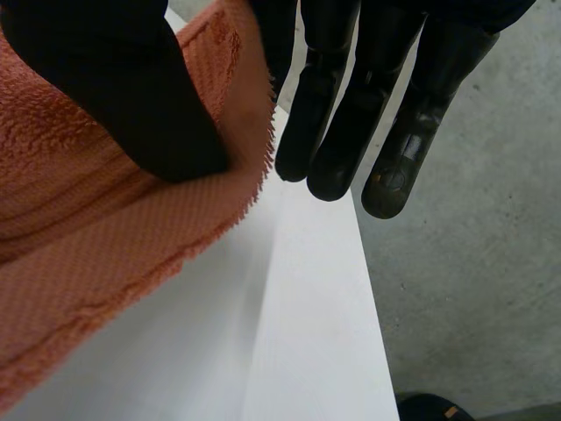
At which pixel can you see a grey floor, and how far away, in inches? It may not be in the frame, in which case answer "not visible".
Answer:
455,289, 31.0 inches
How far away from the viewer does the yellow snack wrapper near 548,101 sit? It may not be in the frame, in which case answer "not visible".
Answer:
not visible
Need depth of pixel 368,354 from the camera.
Answer:
roughly 10.2 inches
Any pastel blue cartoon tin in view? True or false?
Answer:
false
